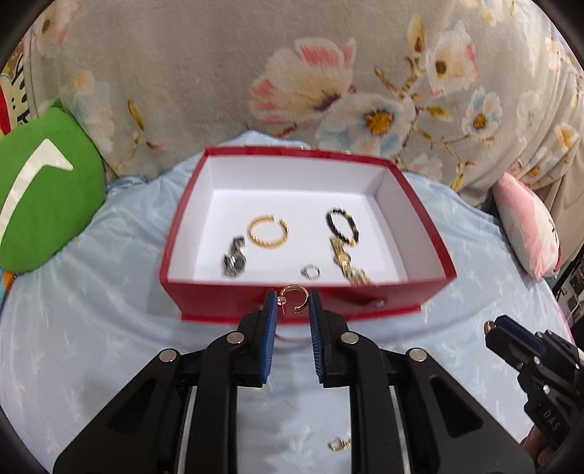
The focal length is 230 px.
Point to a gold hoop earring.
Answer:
(294,297)

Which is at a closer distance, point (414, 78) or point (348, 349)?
point (348, 349)

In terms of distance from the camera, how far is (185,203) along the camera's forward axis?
0.816 feet

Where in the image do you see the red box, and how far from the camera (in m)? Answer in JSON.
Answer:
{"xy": [219, 297], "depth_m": 0.194}

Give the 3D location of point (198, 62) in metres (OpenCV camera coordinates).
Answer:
(-0.149, -0.278, 0.254)

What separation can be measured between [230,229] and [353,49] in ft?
1.192

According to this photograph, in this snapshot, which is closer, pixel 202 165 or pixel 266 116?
pixel 202 165

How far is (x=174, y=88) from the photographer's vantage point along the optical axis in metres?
0.280

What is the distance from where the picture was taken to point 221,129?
377 mm

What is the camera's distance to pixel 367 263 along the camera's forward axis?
322 mm

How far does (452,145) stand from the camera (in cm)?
43.5

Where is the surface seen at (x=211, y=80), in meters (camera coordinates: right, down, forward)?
(-0.134, -0.259, 0.289)

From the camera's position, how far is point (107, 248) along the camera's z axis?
10.88 inches

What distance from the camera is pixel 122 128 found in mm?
301

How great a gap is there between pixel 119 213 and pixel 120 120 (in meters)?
0.182

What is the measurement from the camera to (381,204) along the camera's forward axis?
1.315 feet

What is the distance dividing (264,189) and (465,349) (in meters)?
0.435

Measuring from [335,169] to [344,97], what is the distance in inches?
5.64

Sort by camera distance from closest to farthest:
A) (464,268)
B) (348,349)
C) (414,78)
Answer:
(348,349) < (414,78) < (464,268)
